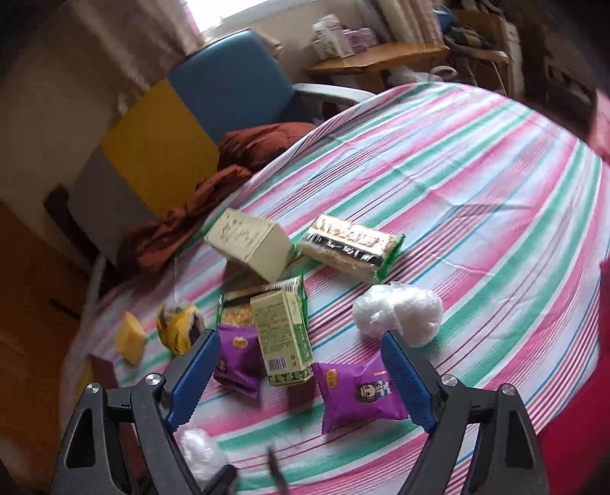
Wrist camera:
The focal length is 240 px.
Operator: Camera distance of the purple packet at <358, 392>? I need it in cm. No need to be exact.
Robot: 13 cm
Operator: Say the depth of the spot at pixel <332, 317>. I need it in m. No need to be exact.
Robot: 0.20 m
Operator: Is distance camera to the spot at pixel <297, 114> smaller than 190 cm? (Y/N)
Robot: Y
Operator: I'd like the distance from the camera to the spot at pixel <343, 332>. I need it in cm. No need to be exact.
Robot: 19 cm
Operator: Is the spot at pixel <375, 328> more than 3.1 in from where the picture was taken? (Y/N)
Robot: Y
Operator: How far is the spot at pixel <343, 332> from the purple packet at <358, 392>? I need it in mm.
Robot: 65 mm
